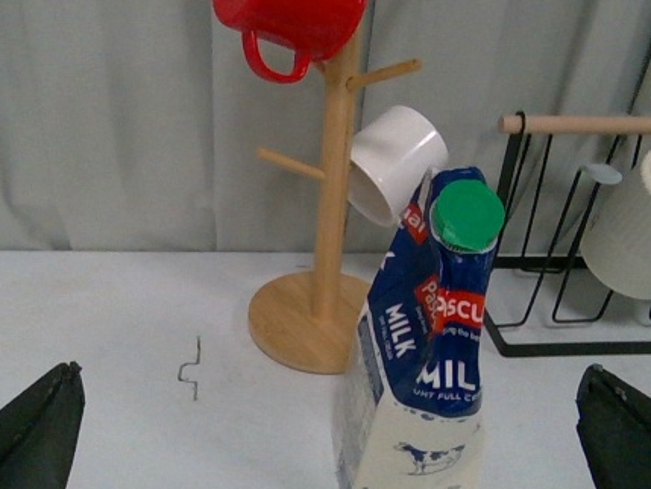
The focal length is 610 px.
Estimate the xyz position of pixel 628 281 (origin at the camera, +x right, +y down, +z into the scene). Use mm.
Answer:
(229, 28, 483)

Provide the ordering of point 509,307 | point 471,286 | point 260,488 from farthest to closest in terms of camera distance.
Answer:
1. point 509,307
2. point 260,488
3. point 471,286

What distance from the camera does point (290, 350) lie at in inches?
18.53

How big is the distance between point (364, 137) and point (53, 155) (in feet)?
0.872

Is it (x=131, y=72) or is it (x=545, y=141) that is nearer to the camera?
(x=131, y=72)

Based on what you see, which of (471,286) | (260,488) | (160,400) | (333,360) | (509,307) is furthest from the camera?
(509,307)

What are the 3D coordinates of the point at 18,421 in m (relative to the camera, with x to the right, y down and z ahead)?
(-0.041, 0.024, 0.078)

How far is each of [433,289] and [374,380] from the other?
0.060m

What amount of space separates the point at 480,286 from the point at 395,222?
192 millimetres

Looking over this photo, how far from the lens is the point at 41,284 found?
0.541 m

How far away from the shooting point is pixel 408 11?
46.3 cm

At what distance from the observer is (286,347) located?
1.553 ft

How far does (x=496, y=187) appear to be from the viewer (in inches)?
22.75

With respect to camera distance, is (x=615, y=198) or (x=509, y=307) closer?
(x=615, y=198)

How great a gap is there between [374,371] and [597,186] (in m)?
0.228

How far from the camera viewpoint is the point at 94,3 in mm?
432

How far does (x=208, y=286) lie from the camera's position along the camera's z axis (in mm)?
556

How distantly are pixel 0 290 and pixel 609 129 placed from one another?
53.8 centimetres

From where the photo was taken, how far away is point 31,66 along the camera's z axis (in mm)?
456

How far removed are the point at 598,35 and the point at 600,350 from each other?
25.3cm

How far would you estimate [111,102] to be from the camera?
47.9 centimetres

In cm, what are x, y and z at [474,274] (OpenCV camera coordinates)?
(6.4, 1.3, 27.1)

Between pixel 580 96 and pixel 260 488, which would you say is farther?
pixel 580 96
